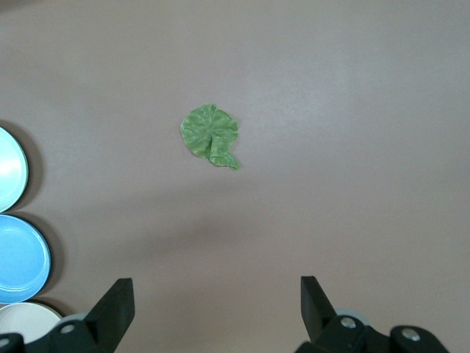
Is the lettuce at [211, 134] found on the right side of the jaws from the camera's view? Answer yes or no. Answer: No.
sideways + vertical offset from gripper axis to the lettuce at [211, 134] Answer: It's 37 mm left and 97 mm up in the gripper's frame.
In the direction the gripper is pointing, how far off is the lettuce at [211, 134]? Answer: 428 mm in the pointing direction.
